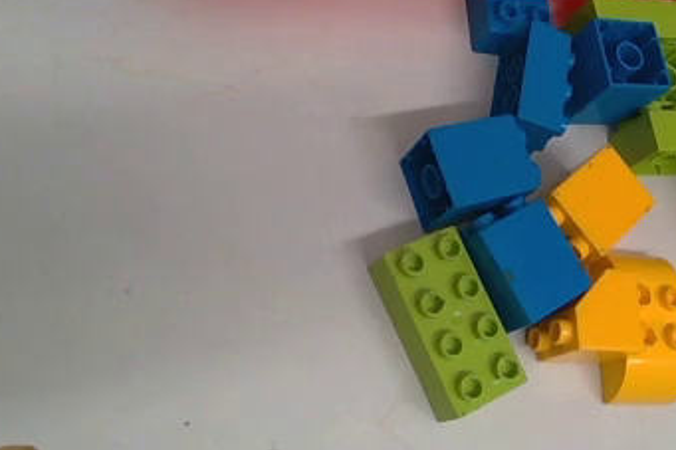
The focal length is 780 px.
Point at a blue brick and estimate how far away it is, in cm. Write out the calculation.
Position in the image: (466, 167)
Endpoints: (408, 188), (526, 147)
Size in the image = √((526 − 408)² + (188 − 147)²) = 125 px
Physical size ≈ 4.8 cm
Depth = focal length × physical size / size in the image = 780 × 4.8 / 125 = 30.0 cm
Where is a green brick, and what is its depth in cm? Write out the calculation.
Position in the image: (466, 365)
Endpoints: (411, 245), (485, 405)
Size in the image = √((485 − 411)² + (405 − 245)²) = 176 px
Physical size ≈ 6.2 cm
Depth = focal length × physical size / size in the image = 780 × 6.2 / 176 = 27.5 cm
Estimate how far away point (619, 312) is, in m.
0.292
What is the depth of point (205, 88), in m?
0.294
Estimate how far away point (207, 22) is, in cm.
30.4
